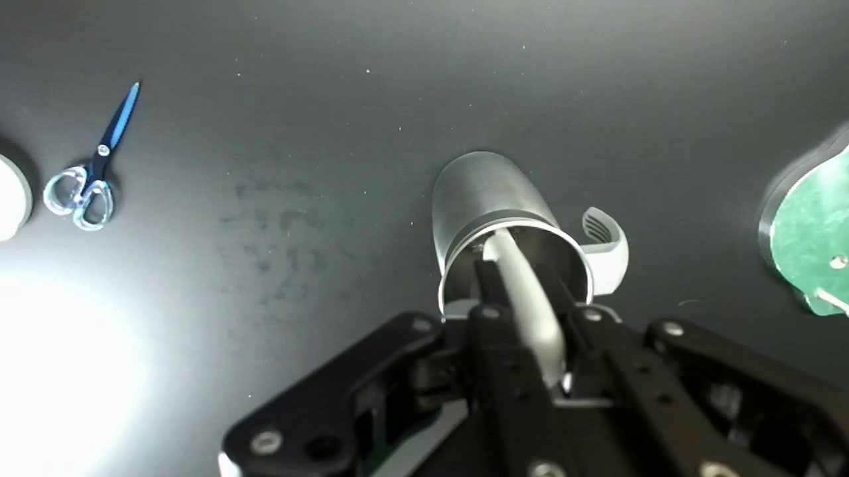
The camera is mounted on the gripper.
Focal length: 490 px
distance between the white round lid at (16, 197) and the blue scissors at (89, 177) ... 7.7 cm
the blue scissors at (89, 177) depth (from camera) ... 48.7 cm
